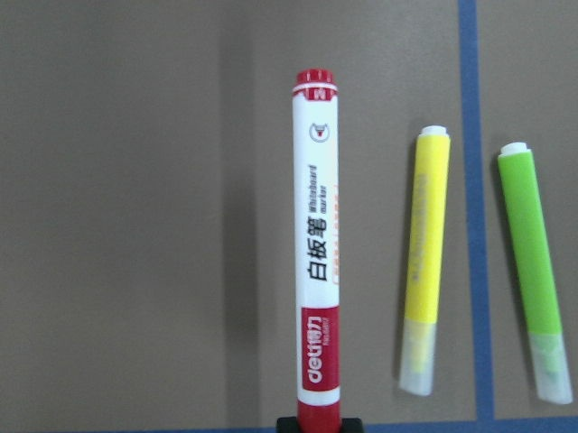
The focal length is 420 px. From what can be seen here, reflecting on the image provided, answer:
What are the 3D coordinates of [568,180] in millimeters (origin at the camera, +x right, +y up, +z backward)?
(146, 20, -219)

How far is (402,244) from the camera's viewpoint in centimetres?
21.2

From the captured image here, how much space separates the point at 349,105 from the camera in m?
0.212

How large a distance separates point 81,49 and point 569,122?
0.251m

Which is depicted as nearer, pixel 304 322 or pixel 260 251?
pixel 304 322

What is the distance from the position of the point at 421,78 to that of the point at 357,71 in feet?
0.109

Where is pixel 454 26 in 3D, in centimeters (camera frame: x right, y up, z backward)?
(8.6, 10.0, -21.7)

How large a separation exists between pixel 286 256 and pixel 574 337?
0.156 m

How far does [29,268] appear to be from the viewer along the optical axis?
7.89 inches

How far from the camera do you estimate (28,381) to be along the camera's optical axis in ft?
0.655

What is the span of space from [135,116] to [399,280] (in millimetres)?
155

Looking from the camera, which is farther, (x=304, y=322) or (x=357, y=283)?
(x=357, y=283)

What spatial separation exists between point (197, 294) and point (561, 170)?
0.198 m

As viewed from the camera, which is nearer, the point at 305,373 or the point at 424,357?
the point at 305,373

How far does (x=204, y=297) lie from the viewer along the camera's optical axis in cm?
20.6

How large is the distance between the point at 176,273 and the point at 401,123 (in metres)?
0.136

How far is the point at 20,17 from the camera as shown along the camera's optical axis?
201 mm

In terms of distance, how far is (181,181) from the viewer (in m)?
0.206

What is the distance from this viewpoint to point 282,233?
209 mm

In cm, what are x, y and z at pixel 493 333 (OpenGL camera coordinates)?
(10.4, -5.9, -21.4)

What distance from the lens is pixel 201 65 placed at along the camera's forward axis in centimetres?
20.8
